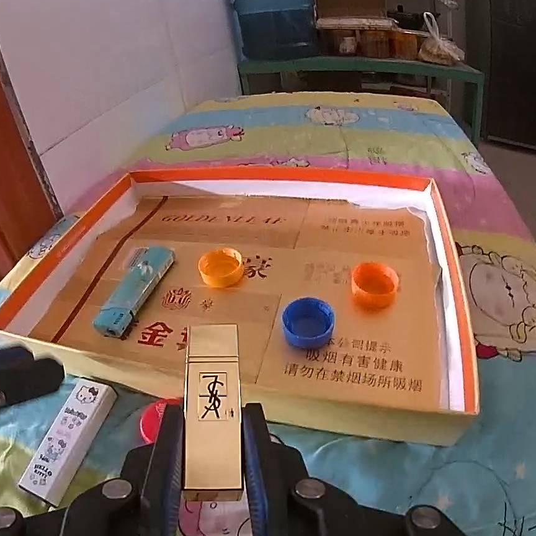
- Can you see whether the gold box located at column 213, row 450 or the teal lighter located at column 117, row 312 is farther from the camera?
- Probably the teal lighter.
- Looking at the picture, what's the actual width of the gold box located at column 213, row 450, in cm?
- Around 1.7 centimetres across.
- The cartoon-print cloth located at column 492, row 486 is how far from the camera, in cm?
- Close to 13.5 centimetres.
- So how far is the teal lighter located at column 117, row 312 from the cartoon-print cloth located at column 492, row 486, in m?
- It comes to 0.246 metres.
